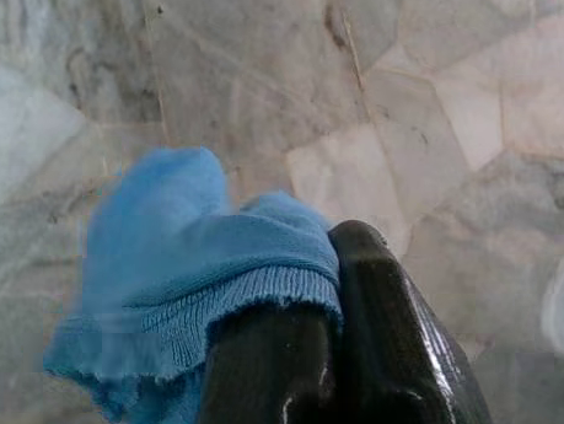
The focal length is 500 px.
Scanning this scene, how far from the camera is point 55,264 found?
0.646 meters

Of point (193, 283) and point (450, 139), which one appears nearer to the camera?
point (193, 283)

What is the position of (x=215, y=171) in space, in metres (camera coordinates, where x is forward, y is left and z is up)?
(0.143, 0.019, 0.011)

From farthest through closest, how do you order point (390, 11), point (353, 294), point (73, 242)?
point (390, 11), point (73, 242), point (353, 294)

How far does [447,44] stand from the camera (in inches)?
33.14

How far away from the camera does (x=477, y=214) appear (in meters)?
0.766

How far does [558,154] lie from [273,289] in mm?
885

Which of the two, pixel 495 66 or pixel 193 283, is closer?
pixel 193 283

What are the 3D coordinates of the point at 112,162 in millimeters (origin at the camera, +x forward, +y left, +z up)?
(694, 236, 67)

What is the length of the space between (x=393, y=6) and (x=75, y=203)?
1.955 feet

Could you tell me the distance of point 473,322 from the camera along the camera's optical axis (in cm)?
72.0

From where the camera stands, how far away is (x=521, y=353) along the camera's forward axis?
0.723 metres

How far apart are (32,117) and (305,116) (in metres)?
0.389

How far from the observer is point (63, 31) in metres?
0.742

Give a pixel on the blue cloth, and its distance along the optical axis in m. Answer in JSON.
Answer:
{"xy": [181, 296], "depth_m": 0.080}

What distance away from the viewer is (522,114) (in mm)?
828

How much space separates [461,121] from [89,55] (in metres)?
0.580

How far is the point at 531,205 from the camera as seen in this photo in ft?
2.575
